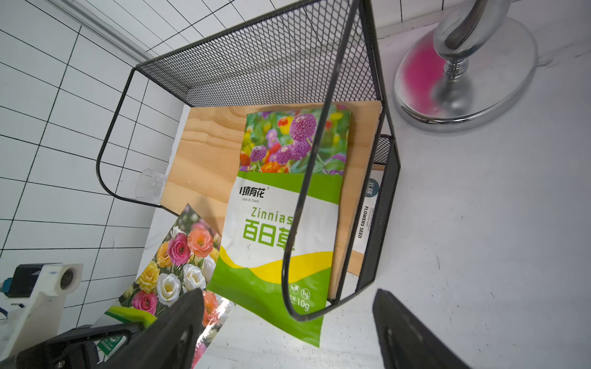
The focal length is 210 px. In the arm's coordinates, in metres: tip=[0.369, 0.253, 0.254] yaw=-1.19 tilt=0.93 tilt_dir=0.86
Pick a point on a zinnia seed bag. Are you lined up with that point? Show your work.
Zinnia seed bag: at (278, 140)
Spot straight below the gripper: (341, 286)
Error right in the picture ≈ -0.050 m
Error up in the picture ≈ 0.122 m
Picture right, in the arm's axes = (cos(yaw), sin(yaw)) = (cos(-1.19), sin(-1.19)) = (0.372, -0.928)
Picture up, in the arm's axes = (-sin(yaw), cos(yaw)) = (0.928, 0.372)
Move = error right × picture right + error up × picture up = -0.050 × (0.372, -0.928) + 0.122 × (0.928, 0.372) = (0.095, 0.092) m
Target = tip + move = (0.369, 0.253) + (0.095, 0.092) = (0.464, 0.345) m
Distance to move = √(0.095² + 0.092²) = 0.132 m
Lined up (within 0.02 m)? 0.132 ≥ 0.02, so no
